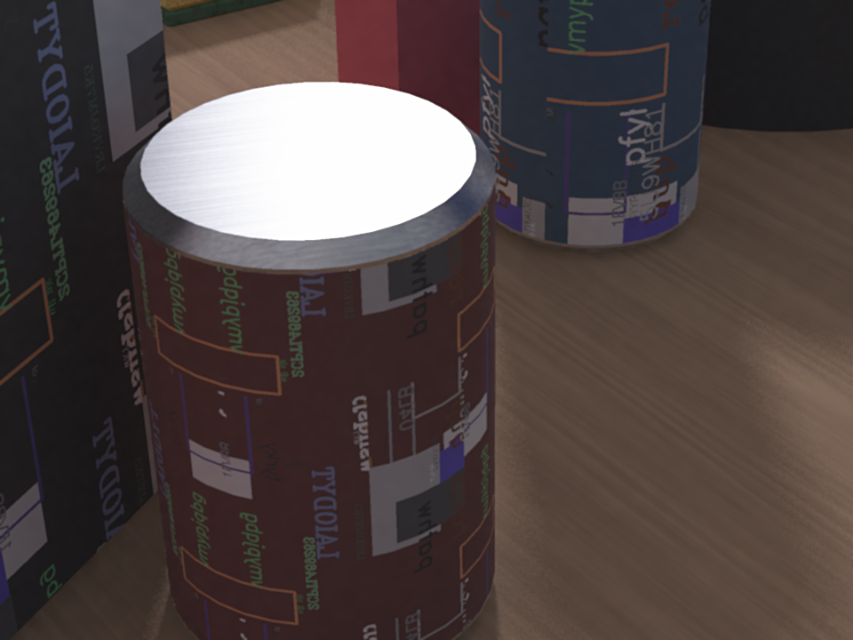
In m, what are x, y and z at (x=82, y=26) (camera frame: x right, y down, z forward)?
(-0.071, -0.060, 0.384)

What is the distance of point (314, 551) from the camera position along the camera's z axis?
1.234 feet

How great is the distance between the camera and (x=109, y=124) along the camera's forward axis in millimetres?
402

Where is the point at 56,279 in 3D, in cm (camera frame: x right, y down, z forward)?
(-7.9, -0.9, 39.7)

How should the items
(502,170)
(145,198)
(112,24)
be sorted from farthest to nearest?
(502,170) → (112,24) → (145,198)

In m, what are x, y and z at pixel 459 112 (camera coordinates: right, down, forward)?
(0.011, -0.066, 0.595)

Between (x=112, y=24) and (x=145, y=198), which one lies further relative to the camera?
(x=112, y=24)

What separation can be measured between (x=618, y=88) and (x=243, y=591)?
7.86 inches

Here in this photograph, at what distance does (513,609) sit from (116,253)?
11.9cm

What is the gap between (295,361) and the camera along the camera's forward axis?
0.35 m

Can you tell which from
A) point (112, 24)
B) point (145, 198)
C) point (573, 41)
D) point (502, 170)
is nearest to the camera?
point (145, 198)

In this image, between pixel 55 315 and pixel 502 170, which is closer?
pixel 55 315

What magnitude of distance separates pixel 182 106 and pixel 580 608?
0.929 ft

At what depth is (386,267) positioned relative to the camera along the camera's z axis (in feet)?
1.13

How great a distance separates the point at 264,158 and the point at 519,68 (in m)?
0.17

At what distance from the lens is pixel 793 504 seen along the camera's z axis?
0.45 meters

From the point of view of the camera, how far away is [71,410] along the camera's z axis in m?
0.41

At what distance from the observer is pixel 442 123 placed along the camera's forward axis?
0.38 m

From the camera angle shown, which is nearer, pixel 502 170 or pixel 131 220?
pixel 131 220

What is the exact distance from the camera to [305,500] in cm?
36.9

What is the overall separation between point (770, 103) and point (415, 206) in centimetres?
28.5

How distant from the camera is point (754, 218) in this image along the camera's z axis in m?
0.57

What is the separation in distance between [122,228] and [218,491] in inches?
2.86
